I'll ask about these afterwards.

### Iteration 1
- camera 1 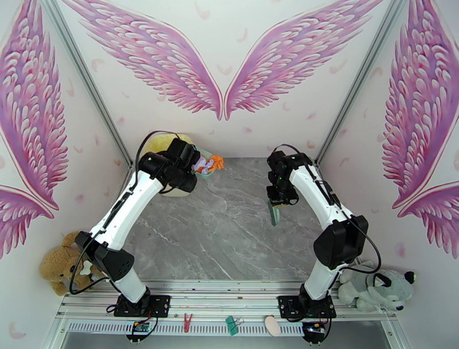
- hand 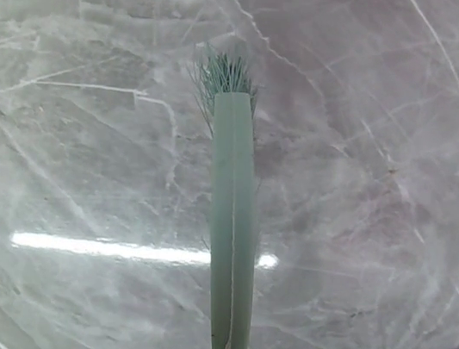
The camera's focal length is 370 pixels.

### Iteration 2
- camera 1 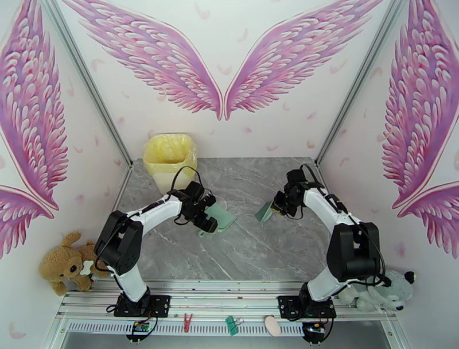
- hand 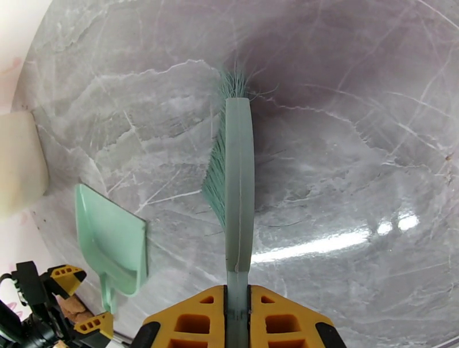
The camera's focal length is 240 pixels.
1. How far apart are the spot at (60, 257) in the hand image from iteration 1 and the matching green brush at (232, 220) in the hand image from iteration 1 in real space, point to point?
about 0.240 metres
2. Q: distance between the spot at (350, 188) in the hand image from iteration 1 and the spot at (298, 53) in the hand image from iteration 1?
about 0.105 metres
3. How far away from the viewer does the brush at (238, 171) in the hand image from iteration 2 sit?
about 0.079 metres
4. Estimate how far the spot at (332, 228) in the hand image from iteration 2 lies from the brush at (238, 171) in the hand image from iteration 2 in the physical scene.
about 0.120 metres
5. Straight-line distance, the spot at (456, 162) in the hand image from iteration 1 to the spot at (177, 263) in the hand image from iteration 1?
about 0.245 metres
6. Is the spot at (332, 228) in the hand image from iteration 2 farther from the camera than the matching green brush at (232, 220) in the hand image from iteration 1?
yes
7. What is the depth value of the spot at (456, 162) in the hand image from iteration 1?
about 0.259 metres
